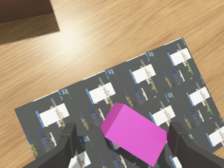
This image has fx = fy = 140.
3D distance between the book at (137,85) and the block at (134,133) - 7.4 cm.
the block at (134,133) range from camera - 13.5 cm.
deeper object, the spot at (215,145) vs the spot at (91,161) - The spot at (215,145).
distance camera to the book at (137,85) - 19.2 cm.
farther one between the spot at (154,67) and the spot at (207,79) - The spot at (207,79).
